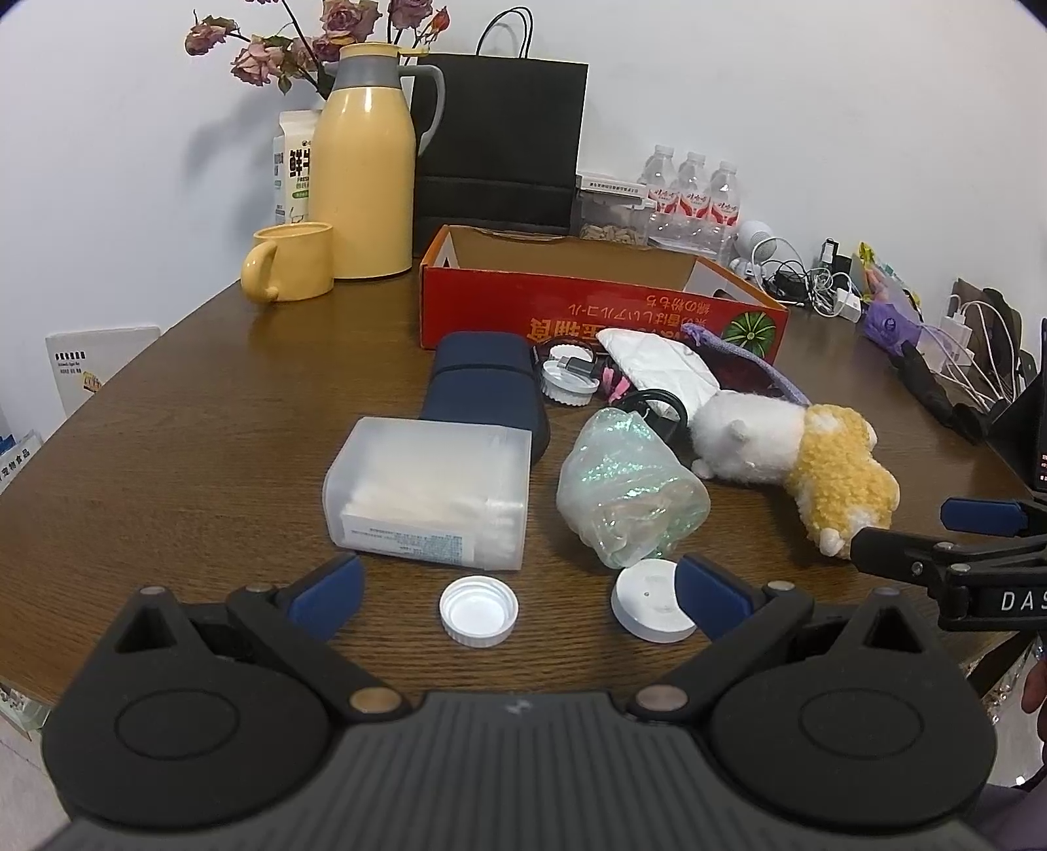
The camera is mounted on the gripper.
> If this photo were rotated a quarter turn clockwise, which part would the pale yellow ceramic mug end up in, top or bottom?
top
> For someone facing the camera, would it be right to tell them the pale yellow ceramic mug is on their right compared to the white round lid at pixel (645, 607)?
yes
